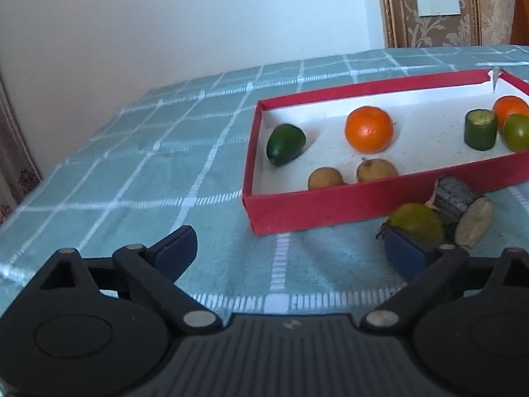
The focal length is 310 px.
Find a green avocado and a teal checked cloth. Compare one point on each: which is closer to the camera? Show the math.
Green avocado: at (285, 144), depth ≈ 26.8 cm
Teal checked cloth: at (154, 173), depth ≈ 30.8 cm
Depths: 26.8 < 30.8
Answer: green avocado
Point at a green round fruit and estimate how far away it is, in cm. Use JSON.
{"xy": [518, 132], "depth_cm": 21.7}
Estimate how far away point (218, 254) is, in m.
0.194
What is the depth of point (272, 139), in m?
0.274
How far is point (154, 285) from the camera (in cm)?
7.2
